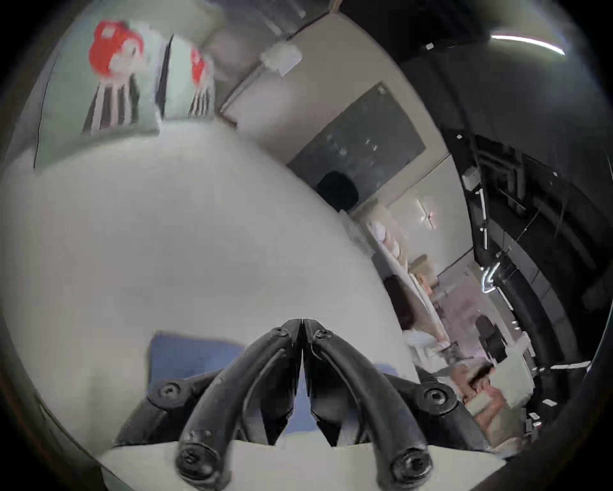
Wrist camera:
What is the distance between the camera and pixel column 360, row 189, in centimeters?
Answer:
300.3
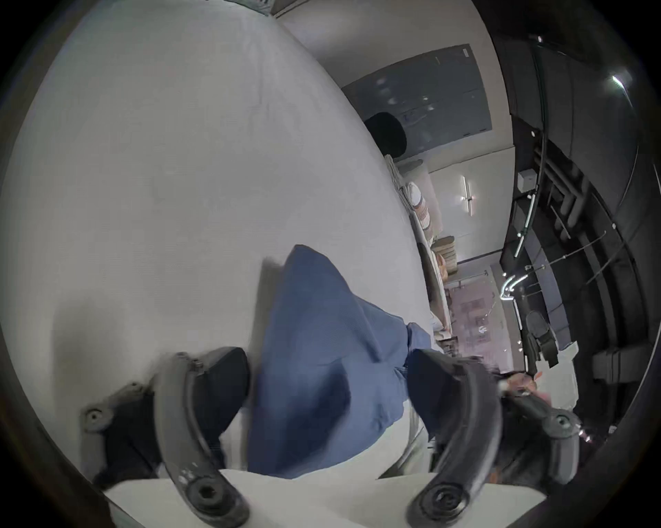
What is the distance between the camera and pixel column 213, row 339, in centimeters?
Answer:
8.3
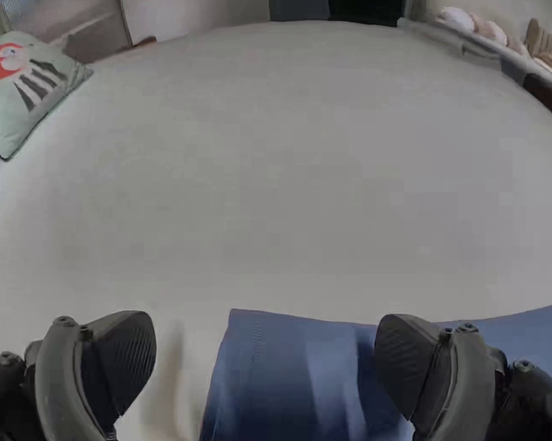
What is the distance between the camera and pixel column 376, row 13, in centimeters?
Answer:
103.1
